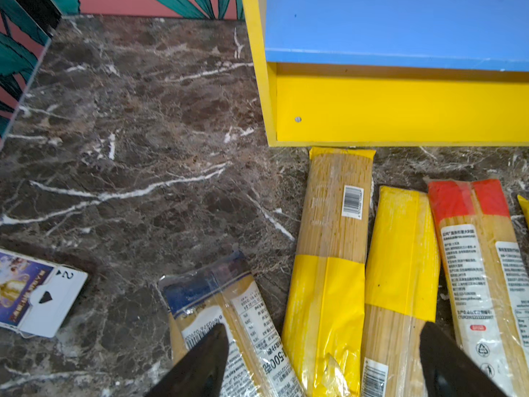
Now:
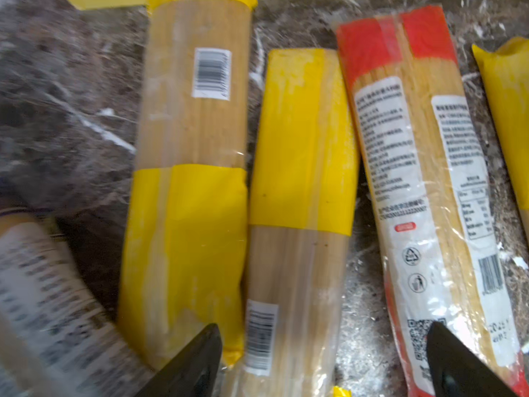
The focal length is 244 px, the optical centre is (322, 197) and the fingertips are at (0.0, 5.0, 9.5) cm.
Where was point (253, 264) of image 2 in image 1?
[369, 332]
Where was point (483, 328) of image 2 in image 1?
out of view
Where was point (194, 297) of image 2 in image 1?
[336, 349]
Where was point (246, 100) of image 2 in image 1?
[367, 218]
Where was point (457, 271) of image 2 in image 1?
[516, 367]
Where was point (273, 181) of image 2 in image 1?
[385, 277]
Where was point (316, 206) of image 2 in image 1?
[414, 300]
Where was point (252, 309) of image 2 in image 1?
[368, 365]
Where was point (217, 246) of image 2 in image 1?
[350, 316]
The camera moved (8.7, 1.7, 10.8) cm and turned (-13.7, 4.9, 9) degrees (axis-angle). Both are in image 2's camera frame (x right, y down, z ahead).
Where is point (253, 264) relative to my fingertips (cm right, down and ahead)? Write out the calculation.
In image 1: (369, 332)
Lens distortion: small
Corrected for the turn = (369, 332) rotated by (13.7, -4.9, -9) degrees = (358, 256)
Shift in x = 358 - 253 = 105 px
Pixels from centre = 358 - 322 = 36 px
Depth = (focal length * move right - pixels from centre * move ahead) / shift = (244 * 8.7 - 36 * 10.8) / 105 = (2122.8 - 388.8) / 105 = 1734 / 105 = 16.5 cm
Right of the camera ~ -4.7 cm
Down from the camera ~ 4.3 cm
Offset = (right, down, depth) - fingertips = (-4.7, 4.3, 16.5) - (0.0, 5.0, 9.5) = (-4.7, -0.7, 7.0) cm
If I closed now, would that point be between the fingertips? no
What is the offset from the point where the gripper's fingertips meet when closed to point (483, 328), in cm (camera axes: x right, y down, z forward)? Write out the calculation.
In image 1: out of view, so can't triangulate
Estimated depth ~ 14.3 cm
Right of the camera ~ 9.5 cm
Down from the camera ~ 7.2 cm
Offset = (right, down, depth) - fingertips = (9.5, 7.2, 14.3) - (0.0, 5.0, 9.5) = (9.5, 2.2, 4.8) cm
If I closed now, would that point be between the fingertips? no
